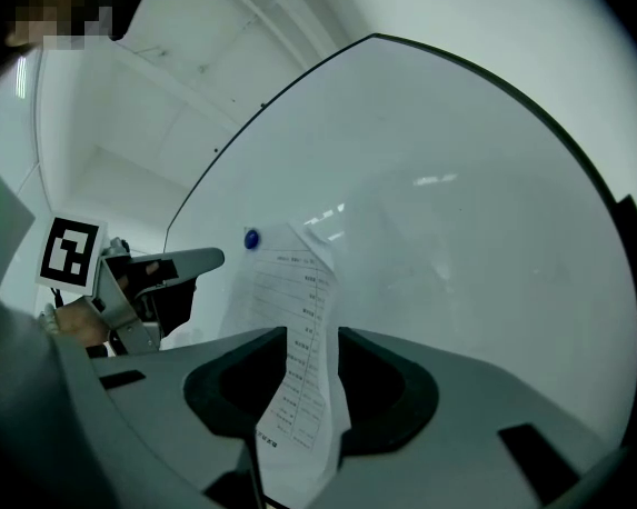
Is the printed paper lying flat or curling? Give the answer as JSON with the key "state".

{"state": "curling"}

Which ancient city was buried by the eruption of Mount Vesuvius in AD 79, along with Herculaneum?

Pompeii

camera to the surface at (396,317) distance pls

The z-distance from the camera to the surface at (396,317) is 12.2 centimetres.

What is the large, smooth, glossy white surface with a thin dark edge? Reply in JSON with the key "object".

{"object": "whiteboard"}

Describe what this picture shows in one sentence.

A wide-angle view from a gripper shows a printed sheet of paper held up on a whiteboard by a round blue magnet, with another gripper off to the left.

